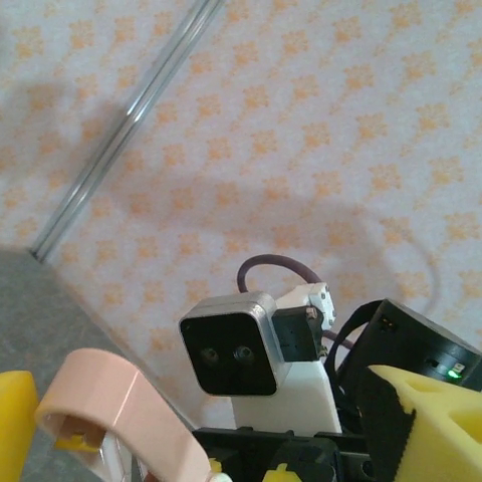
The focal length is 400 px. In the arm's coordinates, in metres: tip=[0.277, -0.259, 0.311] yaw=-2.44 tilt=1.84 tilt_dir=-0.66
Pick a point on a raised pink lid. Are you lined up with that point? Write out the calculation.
Raised pink lid: pixel (121, 403)
Spot straight below the gripper: (165, 433)
Error right in the image ≈ -0.014 m
Error up in the image ≈ -0.008 m (measured parallel to the ground, though from here the point appears above the landing spot)
Image right, in the arm's axes = (cos(yaw), sin(yaw)) = (cos(-2.44), sin(-2.44)) = (-0.764, -0.645)
Image up, in the arm's axes = (-sin(yaw), cos(yaw)) = (0.645, -0.764)
Move = error right × image right + error up × image up = -0.014 × (-0.764, -0.645) + (-0.008) × (0.645, -0.764) = (0.006, 0.015) m
Goal = tip + move = (0.277, -0.259) + (0.006, 0.015) = (0.283, -0.244) m
Length of the move = √(0.006² + 0.015²) = 0.016 m
Lined up (within 0.02 m)? 0.016 < 0.02, so yes
